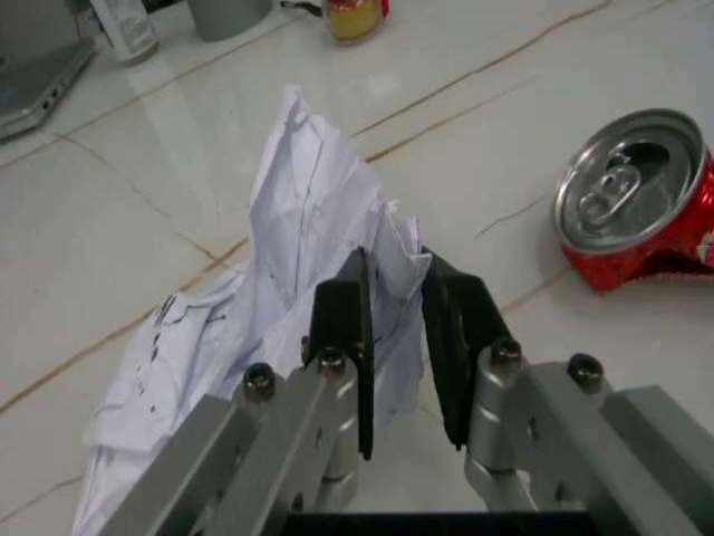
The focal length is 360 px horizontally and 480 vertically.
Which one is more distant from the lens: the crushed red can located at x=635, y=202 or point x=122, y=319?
point x=122, y=319
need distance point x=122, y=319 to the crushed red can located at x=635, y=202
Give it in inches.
10.6 in
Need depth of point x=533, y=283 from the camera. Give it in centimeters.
17.0 cm
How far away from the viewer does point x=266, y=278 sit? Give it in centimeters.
15.5 cm
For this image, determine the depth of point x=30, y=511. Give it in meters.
0.165 m
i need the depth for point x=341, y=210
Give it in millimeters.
148 mm
